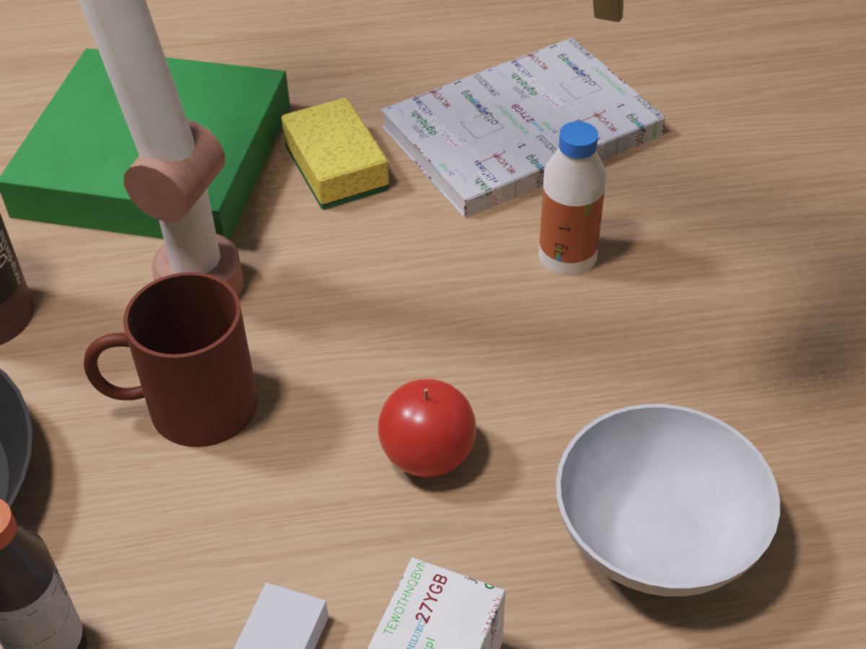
(1) How far back from the lens is the book @ <516, 123> in inches?
Solution: 44.9 inches.
(2) What is the depth value of the spot at pixel <684, 383> in inches?
Solution: 37.7 inches.
(3) What's the camera depth reading for the mug @ <188, 383> in inches?
Solution: 34.1 inches.
(4) Compute the norm of the vector from the bowl @ <667, 499> to the book @ <516, 123>. Give it in inches.
Solution: 16.4 inches.
(5) How far is the bowl @ <667, 499> from where the picture was taken in inches?
Solution: 34.6 inches.
(6) Tell me by how much the sponge @ <335, 153> is farther from the camera than the spot at pixel <697, 479>. Give it in inches.
Solution: 8.3 inches.
